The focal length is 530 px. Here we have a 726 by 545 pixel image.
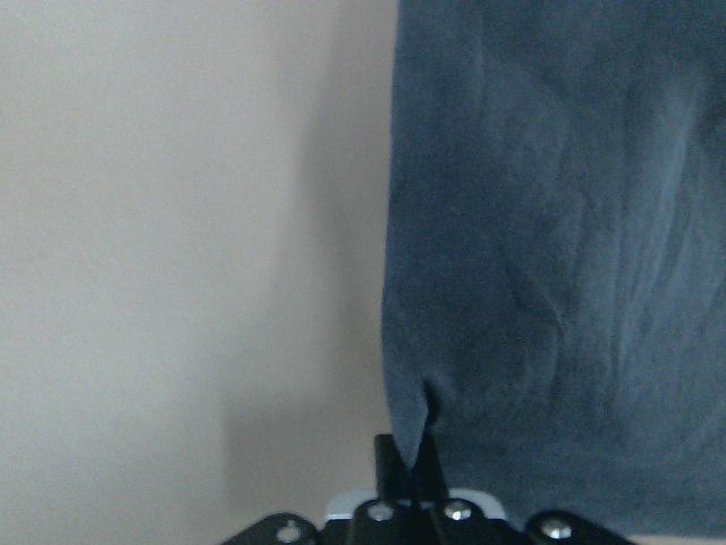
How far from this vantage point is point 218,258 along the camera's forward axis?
16.7 cm

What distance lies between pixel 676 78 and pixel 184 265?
17.7 centimetres

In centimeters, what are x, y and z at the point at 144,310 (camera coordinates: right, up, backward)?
(-6.7, -1.1, -16.2)

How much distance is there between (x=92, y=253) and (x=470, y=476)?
13.8 centimetres

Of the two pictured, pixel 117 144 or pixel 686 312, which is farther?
pixel 686 312

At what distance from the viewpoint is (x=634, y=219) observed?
0.180m

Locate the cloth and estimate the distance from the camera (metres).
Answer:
(545, 227), 0.176 metres

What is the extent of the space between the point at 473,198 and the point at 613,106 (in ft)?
0.194

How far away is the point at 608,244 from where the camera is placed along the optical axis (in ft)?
0.585

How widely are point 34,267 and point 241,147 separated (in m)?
0.071

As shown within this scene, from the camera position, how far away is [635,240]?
0.181 m

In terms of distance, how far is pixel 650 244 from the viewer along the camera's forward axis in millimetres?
182

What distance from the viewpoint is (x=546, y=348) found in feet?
0.574

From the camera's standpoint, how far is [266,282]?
0.170m

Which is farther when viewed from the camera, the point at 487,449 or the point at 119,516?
the point at 487,449

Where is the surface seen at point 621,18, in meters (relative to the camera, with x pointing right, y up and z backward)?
(0.088, 0.088, -0.179)

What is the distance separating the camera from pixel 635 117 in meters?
0.181

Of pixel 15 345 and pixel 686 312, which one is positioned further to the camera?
pixel 686 312
